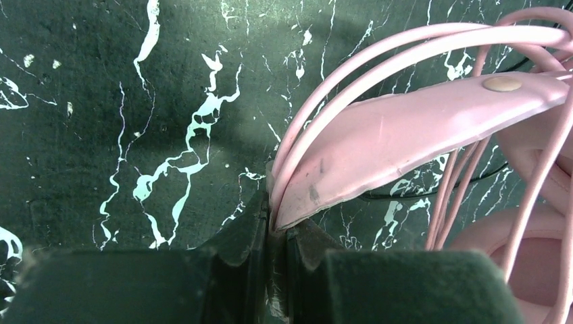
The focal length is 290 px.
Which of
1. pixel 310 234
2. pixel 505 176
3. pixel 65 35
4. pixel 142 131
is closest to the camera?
pixel 310 234

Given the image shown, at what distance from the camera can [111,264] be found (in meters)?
0.033

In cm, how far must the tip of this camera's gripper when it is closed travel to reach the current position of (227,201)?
8.3

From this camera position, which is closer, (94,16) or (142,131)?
(94,16)

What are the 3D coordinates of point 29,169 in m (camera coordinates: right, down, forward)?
(-0.149, 0.003, 0.171)

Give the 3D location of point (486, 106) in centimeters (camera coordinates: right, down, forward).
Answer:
(7.0, -2.0, 9.9)

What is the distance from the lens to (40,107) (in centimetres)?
16.0

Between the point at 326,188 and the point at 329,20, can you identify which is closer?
the point at 326,188

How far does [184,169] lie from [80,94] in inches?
2.90

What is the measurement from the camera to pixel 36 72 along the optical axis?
0.501 feet

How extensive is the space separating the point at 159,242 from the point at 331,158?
17.0 centimetres

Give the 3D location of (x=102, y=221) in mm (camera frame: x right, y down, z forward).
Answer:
(-122, 38, 198)

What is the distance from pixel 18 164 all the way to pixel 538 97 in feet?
0.824

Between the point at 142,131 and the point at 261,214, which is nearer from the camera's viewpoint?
the point at 261,214

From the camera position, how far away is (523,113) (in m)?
0.097

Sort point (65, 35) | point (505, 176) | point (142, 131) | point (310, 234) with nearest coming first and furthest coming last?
point (310, 234), point (65, 35), point (142, 131), point (505, 176)

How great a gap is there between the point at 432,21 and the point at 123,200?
252mm

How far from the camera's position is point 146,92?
0.173 meters

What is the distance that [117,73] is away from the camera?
0.164 m

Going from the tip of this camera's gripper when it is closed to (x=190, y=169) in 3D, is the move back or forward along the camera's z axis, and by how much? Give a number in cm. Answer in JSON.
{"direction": "forward", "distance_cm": 5.3}

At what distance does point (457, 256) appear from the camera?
0.034m

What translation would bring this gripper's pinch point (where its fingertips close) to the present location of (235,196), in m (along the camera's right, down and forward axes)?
(-0.032, 0.006, 0.072)

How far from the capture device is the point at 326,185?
0.100 meters

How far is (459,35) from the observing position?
99 millimetres

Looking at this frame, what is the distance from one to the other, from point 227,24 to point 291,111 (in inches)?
2.73

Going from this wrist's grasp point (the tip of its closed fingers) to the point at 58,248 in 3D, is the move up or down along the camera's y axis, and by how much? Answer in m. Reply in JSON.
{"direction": "down", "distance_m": 0.039}

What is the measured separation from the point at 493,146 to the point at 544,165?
0.711 feet
